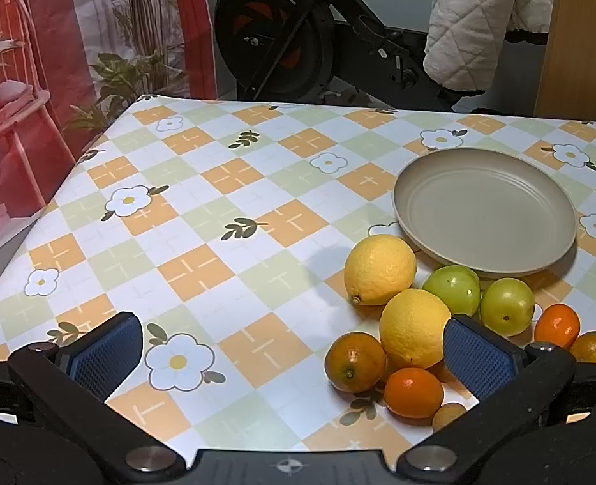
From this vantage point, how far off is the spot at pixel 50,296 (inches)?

Somewhere near 16.6 in.

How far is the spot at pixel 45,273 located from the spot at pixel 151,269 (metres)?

It's about 0.119 m.

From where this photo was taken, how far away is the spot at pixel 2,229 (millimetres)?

I'd estimate 919 mm.

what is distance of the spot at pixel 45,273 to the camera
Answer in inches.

Roughly 17.5 in from the viewpoint.

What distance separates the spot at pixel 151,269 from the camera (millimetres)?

The spot at pixel 151,269 sits about 445 mm away.

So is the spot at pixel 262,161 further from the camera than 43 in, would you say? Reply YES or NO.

NO

